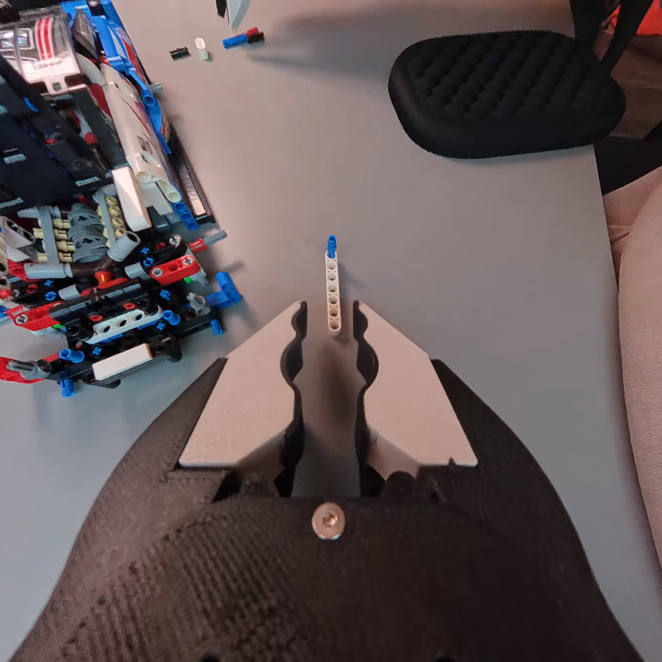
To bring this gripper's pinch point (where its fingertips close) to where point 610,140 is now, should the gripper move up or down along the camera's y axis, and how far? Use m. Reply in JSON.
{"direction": "up", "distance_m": 0.204}

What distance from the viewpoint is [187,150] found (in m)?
0.213

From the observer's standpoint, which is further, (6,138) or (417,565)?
(6,138)

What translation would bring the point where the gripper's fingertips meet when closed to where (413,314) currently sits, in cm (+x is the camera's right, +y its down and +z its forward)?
(5.1, 0.4, 2.1)

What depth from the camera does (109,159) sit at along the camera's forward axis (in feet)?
0.470

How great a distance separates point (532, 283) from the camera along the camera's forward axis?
0.603 ft

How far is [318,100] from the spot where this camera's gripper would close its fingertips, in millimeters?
201

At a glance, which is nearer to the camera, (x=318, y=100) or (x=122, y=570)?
(x=122, y=570)

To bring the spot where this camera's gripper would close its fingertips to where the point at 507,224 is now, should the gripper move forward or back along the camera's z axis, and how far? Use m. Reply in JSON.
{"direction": "forward", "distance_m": 0.047}

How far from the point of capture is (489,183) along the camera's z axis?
0.212 meters

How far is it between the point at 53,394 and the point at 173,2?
15.23 inches

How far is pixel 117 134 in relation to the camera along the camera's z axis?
15.1cm

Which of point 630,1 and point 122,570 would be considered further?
point 630,1

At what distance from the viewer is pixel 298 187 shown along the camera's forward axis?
0.205 m

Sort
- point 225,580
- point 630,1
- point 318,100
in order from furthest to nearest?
point 630,1
point 318,100
point 225,580

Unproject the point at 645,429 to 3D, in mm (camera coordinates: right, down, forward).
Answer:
(163, 51, 144)

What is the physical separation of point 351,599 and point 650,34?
3.005 m

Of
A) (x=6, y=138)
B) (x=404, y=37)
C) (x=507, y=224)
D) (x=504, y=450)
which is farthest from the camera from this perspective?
(x=404, y=37)

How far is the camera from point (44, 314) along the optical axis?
14.0 cm

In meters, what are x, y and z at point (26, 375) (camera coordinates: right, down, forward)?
(-0.142, 0.021, 0.130)

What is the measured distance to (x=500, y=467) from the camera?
6.3 cm

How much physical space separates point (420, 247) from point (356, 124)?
0.413 ft

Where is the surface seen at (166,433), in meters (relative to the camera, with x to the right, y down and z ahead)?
(-0.041, 0.026, 0.070)

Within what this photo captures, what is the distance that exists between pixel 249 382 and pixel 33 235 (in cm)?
16.9

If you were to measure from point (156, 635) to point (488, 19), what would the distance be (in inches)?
18.78

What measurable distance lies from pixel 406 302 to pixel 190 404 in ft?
0.451

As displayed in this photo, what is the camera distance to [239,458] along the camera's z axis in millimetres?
64
